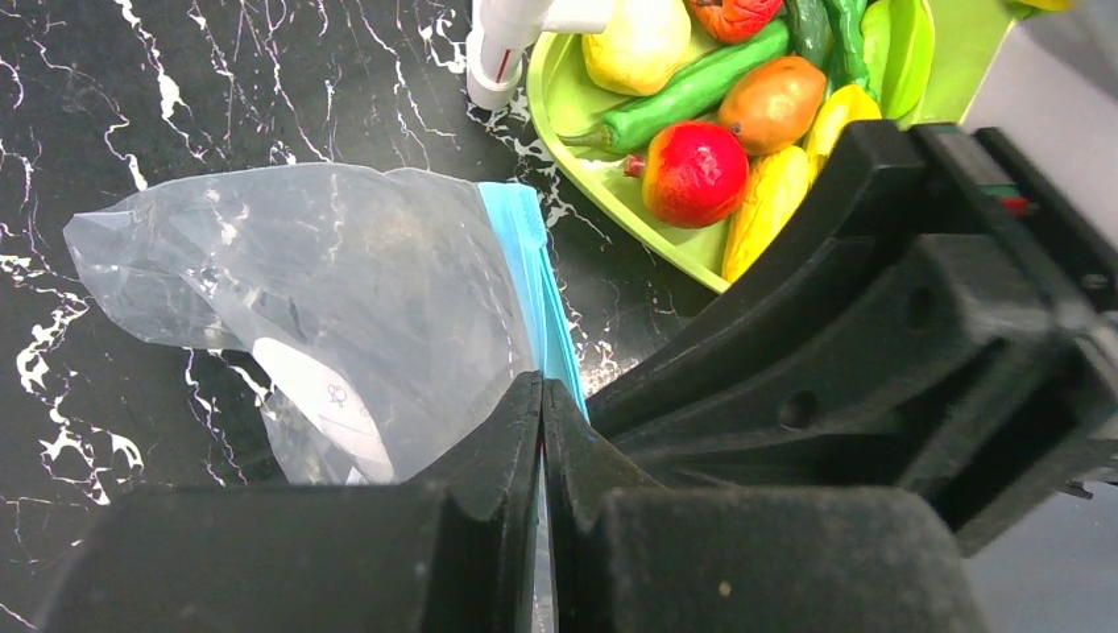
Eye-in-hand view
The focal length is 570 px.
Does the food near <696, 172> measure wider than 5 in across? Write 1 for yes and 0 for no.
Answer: 0
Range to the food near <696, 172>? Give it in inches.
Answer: Roughly 14.7 in from the viewpoint.
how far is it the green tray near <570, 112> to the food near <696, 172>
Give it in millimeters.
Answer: Estimated: 107 mm.
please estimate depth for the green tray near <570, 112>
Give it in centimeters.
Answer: About 41.7 cm.
